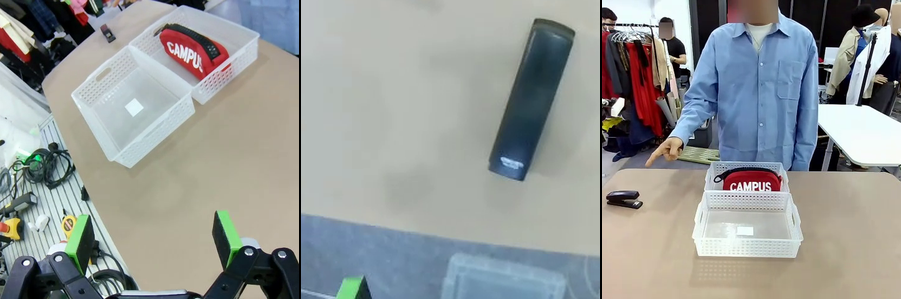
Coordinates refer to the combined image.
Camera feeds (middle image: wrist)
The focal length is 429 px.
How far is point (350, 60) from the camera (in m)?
0.349
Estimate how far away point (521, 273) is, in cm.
138.6
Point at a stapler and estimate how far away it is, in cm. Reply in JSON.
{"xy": [530, 98], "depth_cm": 28.7}
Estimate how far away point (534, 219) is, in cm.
35.9
